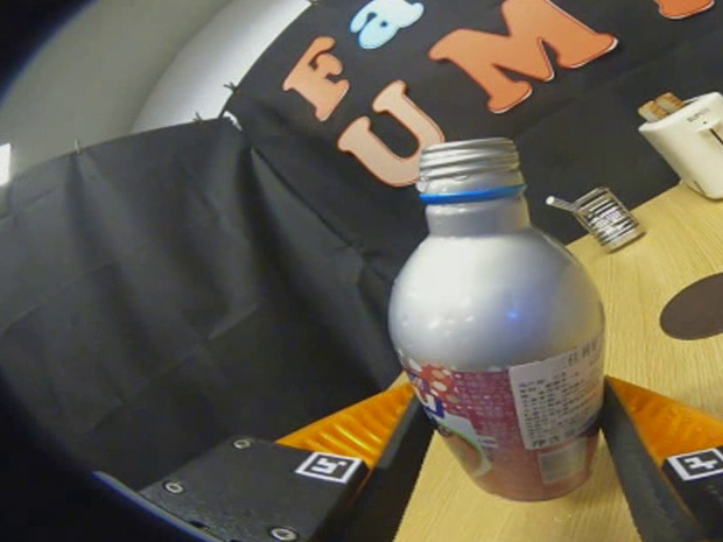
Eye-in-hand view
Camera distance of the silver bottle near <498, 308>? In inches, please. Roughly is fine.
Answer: ~4 in
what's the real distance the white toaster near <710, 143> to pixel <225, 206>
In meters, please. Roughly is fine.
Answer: ~1.31 m
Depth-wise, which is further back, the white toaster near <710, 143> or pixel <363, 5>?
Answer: Pixel <363, 5>
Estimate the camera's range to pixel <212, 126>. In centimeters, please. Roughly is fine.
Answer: ~134 cm
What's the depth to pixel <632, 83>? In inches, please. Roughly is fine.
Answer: ~23 in
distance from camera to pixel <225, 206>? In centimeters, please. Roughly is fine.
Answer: ~125 cm
